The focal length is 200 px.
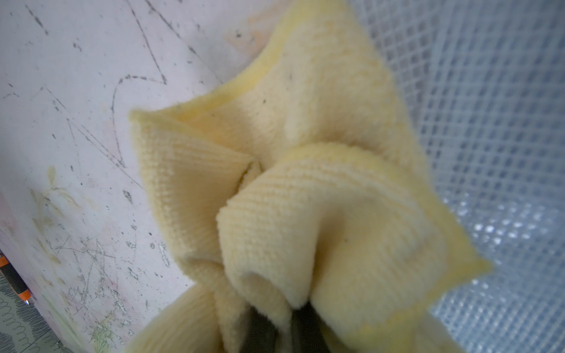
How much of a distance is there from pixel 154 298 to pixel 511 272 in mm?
238

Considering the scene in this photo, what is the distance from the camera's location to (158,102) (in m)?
0.103

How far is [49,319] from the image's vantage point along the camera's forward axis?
1.420 feet

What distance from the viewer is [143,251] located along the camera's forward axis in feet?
0.532

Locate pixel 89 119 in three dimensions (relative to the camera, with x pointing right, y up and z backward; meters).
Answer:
(-0.126, 0.034, -0.131)

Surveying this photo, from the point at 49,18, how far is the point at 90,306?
32.7 cm

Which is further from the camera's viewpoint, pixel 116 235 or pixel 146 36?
pixel 116 235

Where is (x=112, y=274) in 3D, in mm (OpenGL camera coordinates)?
(-173, -97, -204)

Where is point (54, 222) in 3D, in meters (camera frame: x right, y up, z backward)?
(-0.246, -0.049, -0.217)

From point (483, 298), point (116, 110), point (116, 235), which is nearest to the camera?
point (483, 298)

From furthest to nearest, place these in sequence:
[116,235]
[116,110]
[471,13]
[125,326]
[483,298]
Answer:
[125,326]
[116,235]
[116,110]
[483,298]
[471,13]

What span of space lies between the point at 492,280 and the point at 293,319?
7.1 centimetres

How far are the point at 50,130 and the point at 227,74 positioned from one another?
17.3cm

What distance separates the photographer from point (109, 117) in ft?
0.401

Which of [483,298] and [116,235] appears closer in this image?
[483,298]

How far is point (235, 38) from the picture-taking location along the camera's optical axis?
77 mm

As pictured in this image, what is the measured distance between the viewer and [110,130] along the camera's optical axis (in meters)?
0.126

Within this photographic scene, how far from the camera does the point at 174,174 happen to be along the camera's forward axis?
6.2 centimetres

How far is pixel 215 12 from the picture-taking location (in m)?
0.077

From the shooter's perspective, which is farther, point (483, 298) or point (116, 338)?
point (116, 338)

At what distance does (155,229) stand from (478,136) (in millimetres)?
179

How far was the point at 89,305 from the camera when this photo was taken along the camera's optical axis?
273 millimetres

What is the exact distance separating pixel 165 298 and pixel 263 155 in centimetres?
17.6
